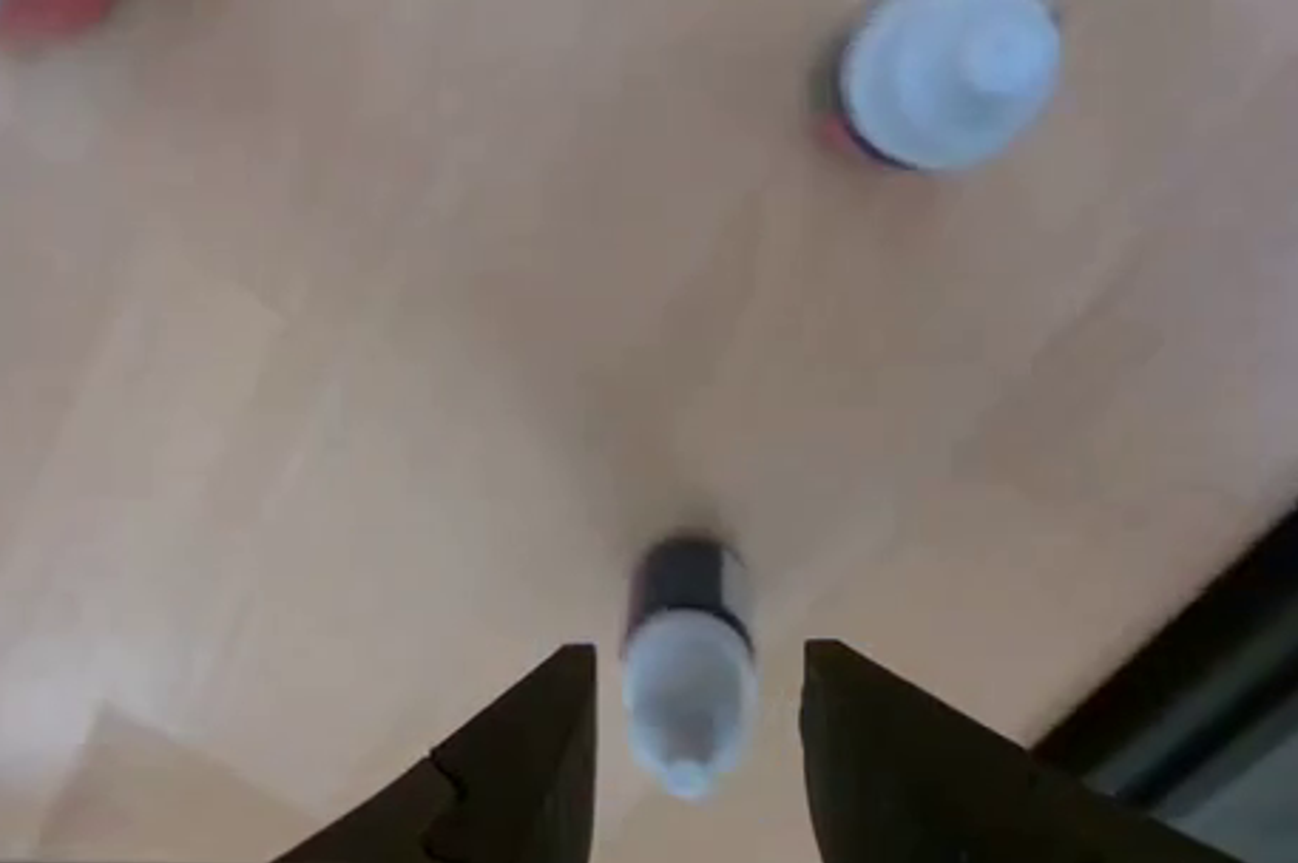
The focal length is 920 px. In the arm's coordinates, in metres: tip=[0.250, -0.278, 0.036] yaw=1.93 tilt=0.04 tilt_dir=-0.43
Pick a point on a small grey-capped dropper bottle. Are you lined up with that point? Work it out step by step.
Small grey-capped dropper bottle: at (685, 654)
Where the gripper would land: (664, 619)
Offset right in the image ~ 0.003 m
Offset up in the image ~ -0.003 m
Image right, in the arm's axes = (cos(yaw), sin(yaw)) = (cos(1.93), sin(1.93)) = (-0.352, 0.936)
Image up, in the arm's axes = (-sin(yaw), cos(yaw)) = (-0.936, -0.352)
Move = offset right * image right + offset up * image up = 0.003 * (-0.352, 0.936) + (-0.003) * (-0.936, -0.352) = (0.002, 0.004) m
Goal = tip + move = (0.250, -0.278) + (0.002, 0.004) = (0.252, -0.274) m
Distance to move = sqrt(0.002**2 + 0.004**2) = 0.004 m
Lined up (within 0.02 m)? 0.004 < 0.02, so yes
